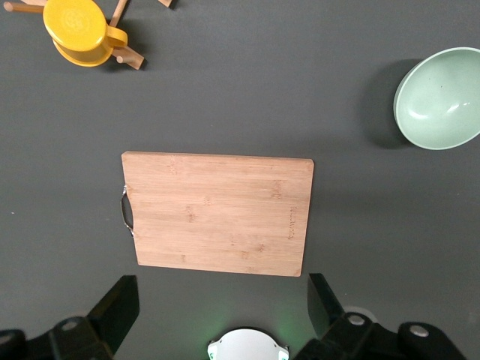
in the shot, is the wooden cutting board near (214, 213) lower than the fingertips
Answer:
Nope.
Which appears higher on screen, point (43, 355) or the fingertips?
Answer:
The fingertips.
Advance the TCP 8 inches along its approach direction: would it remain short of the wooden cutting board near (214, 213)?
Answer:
Yep.
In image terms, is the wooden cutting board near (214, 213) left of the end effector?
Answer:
Yep.
